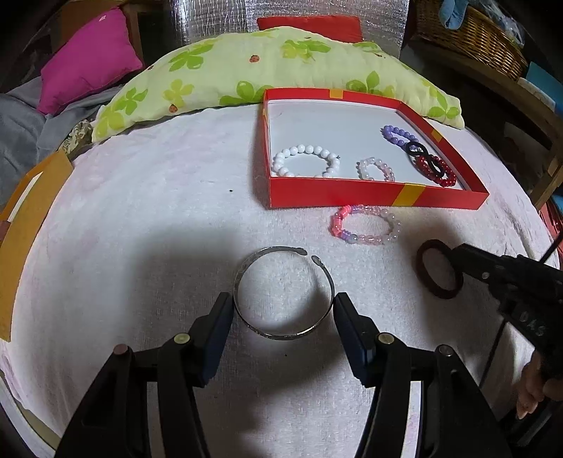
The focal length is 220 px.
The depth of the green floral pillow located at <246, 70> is 29.0 centimetres.
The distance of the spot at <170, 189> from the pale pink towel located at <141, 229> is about 5.4 centimetres.
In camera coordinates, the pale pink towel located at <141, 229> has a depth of 17.0 centimetres.
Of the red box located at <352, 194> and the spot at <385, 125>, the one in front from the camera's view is the red box located at <352, 194>.
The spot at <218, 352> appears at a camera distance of 8.6 centimetres.
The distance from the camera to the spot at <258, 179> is 20.6 centimetres.
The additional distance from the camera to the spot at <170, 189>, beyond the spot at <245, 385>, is 9.1 centimetres.
